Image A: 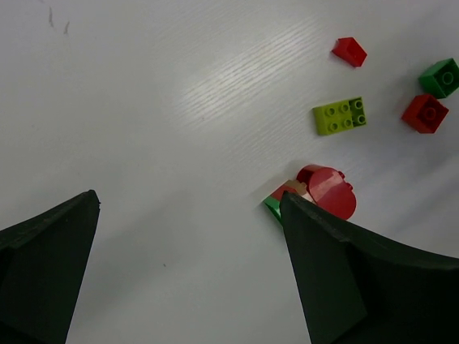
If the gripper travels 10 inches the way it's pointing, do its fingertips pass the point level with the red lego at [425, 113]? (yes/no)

yes

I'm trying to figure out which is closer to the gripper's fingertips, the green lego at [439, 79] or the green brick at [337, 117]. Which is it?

the green brick

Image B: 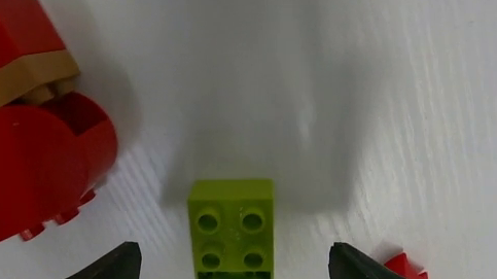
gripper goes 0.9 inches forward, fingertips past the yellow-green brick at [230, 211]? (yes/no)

yes

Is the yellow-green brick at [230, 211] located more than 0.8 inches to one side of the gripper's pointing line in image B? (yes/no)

no

